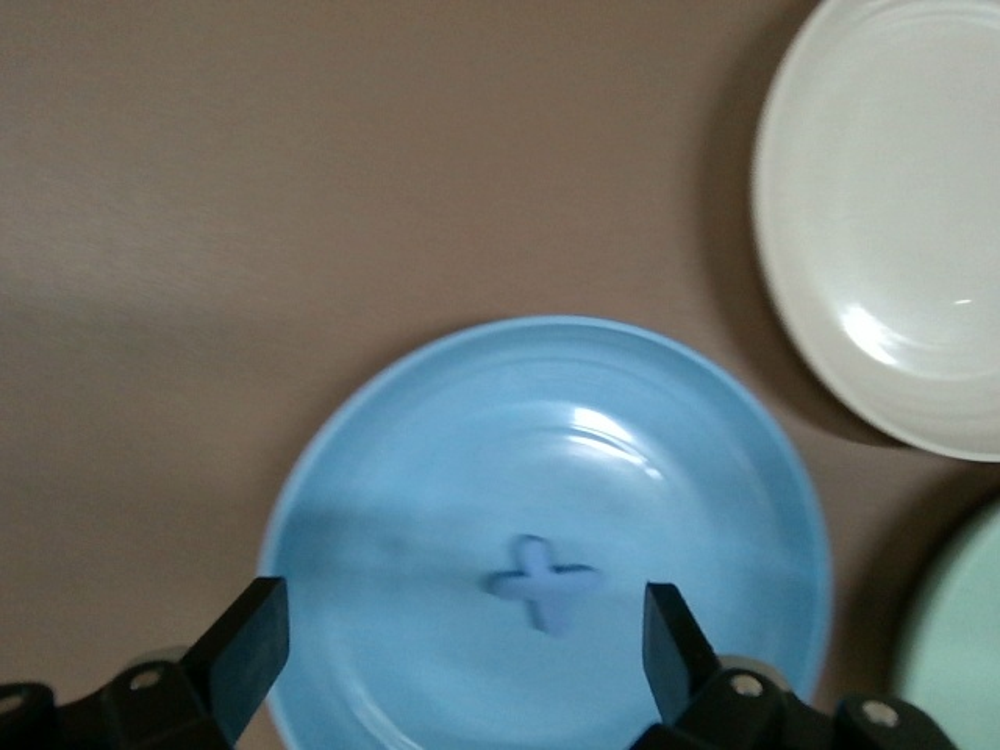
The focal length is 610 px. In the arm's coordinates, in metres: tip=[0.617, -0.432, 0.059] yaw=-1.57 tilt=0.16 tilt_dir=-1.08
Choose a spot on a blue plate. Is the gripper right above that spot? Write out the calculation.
Blue plate: at (474, 527)
Going straight down, the gripper lands at: (454, 551)
Error right in the picture ≈ 0.008 m
Error up in the picture ≈ 0.008 m
Picture right, in the arm's axes = (cos(yaw), sin(yaw)) = (cos(-1.57), sin(-1.57)) = (0.001, -1.000)
Picture up, in the arm's axes = (-sin(yaw), cos(yaw)) = (1.000, 0.001)
Move = error right × picture right + error up × picture up = 0.008 × (0.001, -1.000) + 0.008 × (1.000, 0.001) = (0.008, -0.008) m
Goal = tip + move = (0.617, -0.432) + (0.008, -0.008) = (0.625, -0.440) m
Distance to move = √(0.008² + (-0.008)²) = 0.011 m
Lined up (within 0.02 m)? 0.011 < 0.02, so yes
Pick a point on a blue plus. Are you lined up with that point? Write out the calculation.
Blue plus: at (542, 585)
Going straight down, the gripper lands at: (454, 551)
Error right in the picture ≈ 0.032 m
Error up in the picture ≈ -0.013 m
Picture right, in the arm's axes = (cos(yaw), sin(yaw)) = (cos(-1.57), sin(-1.57)) = (0.001, -1.000)
Picture up, in the arm's axes = (-sin(yaw), cos(yaw)) = (1.000, 0.001)
Move = error right × picture right + error up × picture up = 0.032 × (0.001, -1.000) + (-0.013) × (1.000, 0.001) = (-0.013, -0.032) m
Goal = tip + move = (0.617, -0.432) + (-0.013, -0.032) = (0.604, -0.464) m
Distance to move = √((-0.013)² + (-0.032)²) = 0.035 m
Lined up (within 0.02 m)? 0.035 ≥ 0.02, so no
